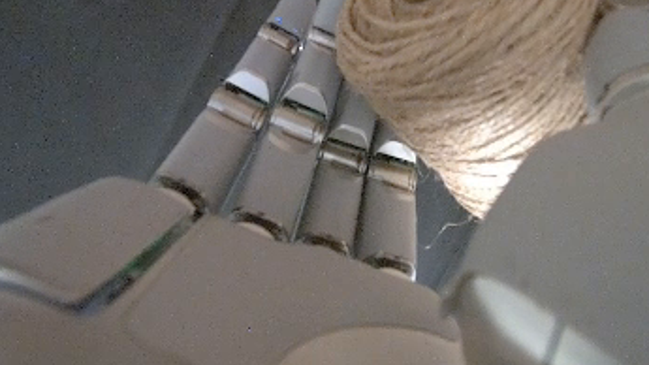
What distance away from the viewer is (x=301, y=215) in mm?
109

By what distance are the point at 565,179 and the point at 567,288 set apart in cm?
1.4

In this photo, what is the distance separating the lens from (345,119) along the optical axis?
4.79 inches

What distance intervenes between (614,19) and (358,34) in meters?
0.06

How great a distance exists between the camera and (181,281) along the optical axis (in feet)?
0.22

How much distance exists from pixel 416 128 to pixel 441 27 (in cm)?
2.4

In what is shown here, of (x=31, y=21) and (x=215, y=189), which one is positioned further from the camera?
(x=31, y=21)

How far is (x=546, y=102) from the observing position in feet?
0.29

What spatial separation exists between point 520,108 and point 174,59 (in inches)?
18.32

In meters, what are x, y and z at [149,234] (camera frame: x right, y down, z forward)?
(-0.028, 0.008, 0.071)

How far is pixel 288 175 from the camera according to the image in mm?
108

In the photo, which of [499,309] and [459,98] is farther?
[459,98]

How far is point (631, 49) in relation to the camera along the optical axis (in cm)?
7.1

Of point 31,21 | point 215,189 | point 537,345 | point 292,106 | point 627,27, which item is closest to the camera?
point 537,345

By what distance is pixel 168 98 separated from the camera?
49.1 cm

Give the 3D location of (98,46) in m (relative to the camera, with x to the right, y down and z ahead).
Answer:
(-0.252, -0.143, 0.476)

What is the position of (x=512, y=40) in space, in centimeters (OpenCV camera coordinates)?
(3.9, -2.7, 8.3)

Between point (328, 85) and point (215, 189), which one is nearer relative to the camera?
point (215, 189)

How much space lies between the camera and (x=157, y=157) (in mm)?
501

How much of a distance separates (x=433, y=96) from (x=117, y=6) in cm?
48.3

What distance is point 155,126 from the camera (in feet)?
1.62

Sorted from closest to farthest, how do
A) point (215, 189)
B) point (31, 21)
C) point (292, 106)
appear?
point (215, 189), point (292, 106), point (31, 21)

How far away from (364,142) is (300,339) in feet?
0.23
